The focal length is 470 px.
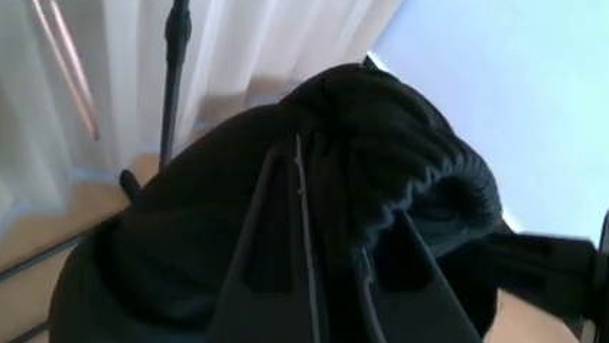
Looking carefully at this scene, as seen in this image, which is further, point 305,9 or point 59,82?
point 305,9

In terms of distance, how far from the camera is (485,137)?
1.505m

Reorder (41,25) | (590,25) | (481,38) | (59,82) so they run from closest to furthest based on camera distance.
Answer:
(41,25) < (59,82) < (590,25) < (481,38)

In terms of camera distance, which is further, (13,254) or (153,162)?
(153,162)

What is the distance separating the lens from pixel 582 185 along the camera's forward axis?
4.400ft

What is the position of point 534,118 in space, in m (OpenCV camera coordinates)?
(0.645, -0.149, 1.357)

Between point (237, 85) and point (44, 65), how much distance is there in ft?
1.738

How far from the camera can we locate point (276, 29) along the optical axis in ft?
3.981

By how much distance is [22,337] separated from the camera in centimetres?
107.8

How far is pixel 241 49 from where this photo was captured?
1177mm

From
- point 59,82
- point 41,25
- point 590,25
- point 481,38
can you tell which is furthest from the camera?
point 481,38

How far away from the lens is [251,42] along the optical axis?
1.157 meters

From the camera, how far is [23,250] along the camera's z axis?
1.172 meters

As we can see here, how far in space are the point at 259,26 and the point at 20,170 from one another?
624 mm

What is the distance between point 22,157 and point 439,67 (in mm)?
1202

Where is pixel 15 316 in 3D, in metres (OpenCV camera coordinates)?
(-0.695, 0.349, 1.097)

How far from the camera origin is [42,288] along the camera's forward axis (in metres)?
1.141

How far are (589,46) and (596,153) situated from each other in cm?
28.5

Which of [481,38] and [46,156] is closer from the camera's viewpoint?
[46,156]

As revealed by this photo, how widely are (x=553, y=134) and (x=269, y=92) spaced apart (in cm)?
84.9

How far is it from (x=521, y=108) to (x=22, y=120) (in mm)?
1259

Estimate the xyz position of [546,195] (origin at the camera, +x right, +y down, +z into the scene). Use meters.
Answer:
(0.717, 0.070, 1.438)

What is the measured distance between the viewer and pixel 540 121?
1347mm
